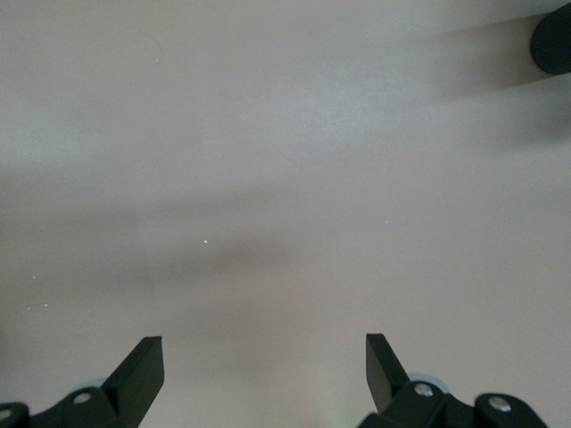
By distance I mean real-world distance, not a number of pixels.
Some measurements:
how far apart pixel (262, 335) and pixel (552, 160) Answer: 0.580 m
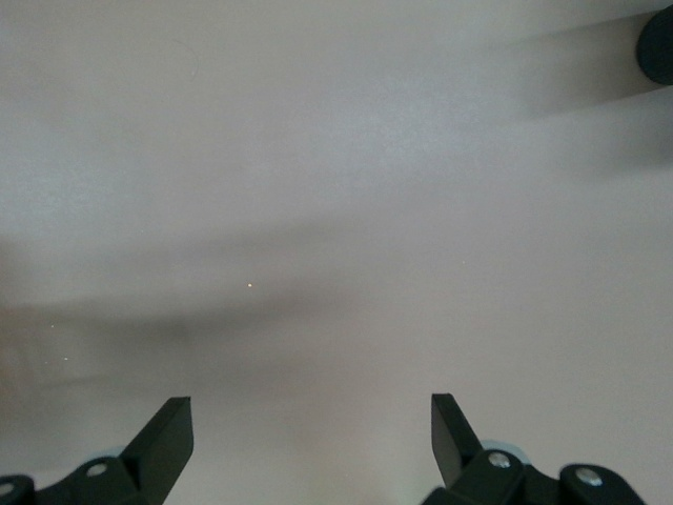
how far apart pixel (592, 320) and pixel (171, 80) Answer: 0.689 m
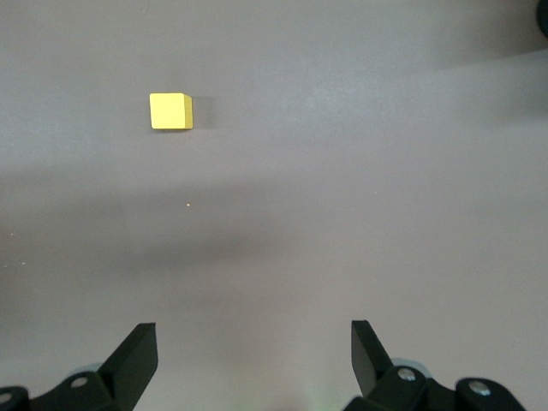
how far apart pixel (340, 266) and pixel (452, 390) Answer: 0.477 m
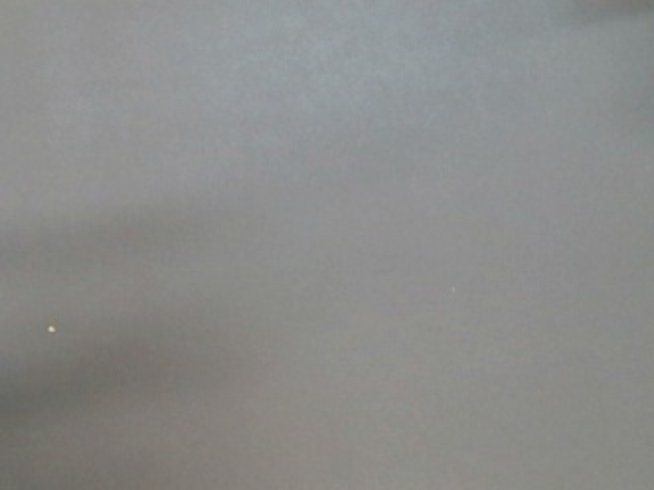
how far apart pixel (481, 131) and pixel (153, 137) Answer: 0.243 m
